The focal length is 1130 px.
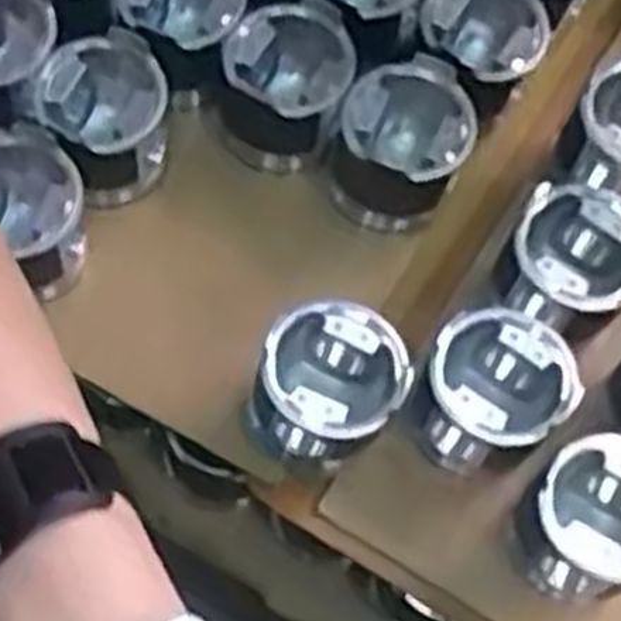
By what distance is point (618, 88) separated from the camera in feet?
3.061

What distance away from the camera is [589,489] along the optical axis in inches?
31.84

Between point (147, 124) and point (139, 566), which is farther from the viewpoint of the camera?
point (147, 124)

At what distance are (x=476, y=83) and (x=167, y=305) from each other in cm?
31.3

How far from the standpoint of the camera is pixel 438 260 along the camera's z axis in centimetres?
96.6

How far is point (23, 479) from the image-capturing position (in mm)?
350

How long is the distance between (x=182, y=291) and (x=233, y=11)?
0.234m

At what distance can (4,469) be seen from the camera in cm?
35.1

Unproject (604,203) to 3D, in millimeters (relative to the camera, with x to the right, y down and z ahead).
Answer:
(211, -74, 860)

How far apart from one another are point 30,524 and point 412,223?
60.2 cm

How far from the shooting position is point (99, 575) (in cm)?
34.3

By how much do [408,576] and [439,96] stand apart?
0.359 metres

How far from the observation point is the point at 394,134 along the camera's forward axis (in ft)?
3.006

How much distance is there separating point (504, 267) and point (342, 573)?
0.919 feet

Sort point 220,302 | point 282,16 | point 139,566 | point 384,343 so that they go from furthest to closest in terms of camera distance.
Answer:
point 220,302 > point 282,16 > point 384,343 > point 139,566

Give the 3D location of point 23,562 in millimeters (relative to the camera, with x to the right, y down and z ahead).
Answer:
(-91, 80, 345)

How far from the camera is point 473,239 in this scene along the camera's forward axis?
3.111 feet

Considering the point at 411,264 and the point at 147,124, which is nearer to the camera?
the point at 147,124

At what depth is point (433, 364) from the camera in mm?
782

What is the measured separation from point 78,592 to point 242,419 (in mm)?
492

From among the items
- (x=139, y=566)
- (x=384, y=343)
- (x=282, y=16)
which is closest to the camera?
(x=139, y=566)

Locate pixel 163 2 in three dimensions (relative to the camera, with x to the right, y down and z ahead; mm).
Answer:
(-119, -242, 927)

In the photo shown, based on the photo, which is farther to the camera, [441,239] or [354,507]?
[441,239]
